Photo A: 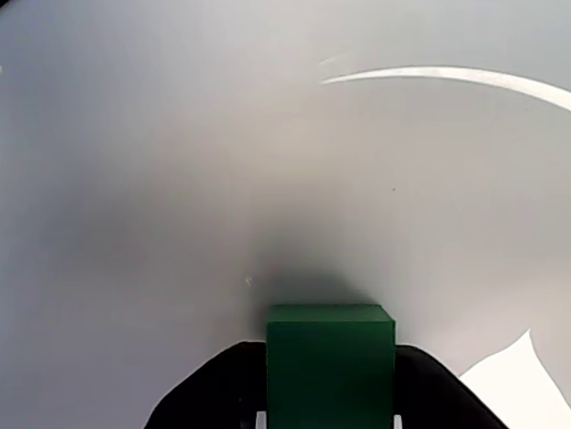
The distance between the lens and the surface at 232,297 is 108 millimeters.
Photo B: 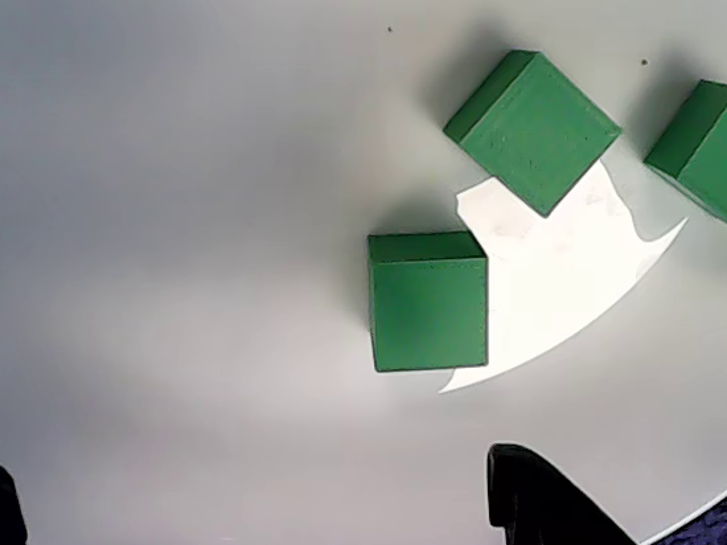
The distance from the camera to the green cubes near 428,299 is 132 millimeters.
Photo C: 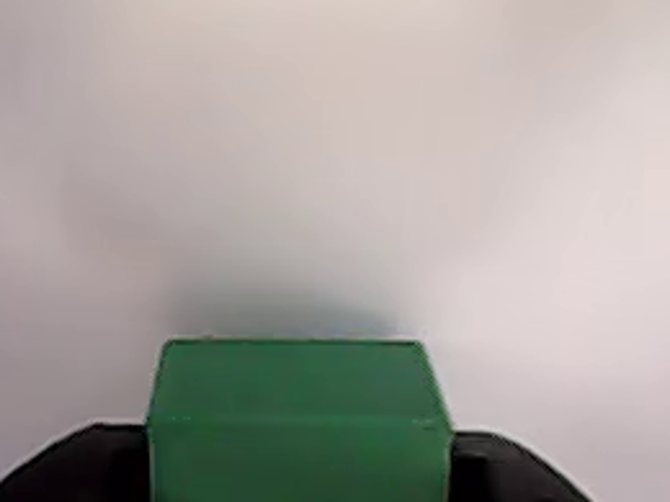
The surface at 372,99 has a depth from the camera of 106 millimeters.
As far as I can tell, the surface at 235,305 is 112 millimeters from the camera.
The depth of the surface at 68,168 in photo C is 107 millimeters.
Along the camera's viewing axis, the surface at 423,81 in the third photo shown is 106 millimeters out.
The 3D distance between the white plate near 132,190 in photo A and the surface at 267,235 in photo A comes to 26 millimeters.
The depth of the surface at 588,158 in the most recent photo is 108 millimeters.
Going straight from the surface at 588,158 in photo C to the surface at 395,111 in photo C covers 16 millimeters.
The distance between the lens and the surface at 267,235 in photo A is 108 millimeters.
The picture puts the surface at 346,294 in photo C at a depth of 112 millimeters.
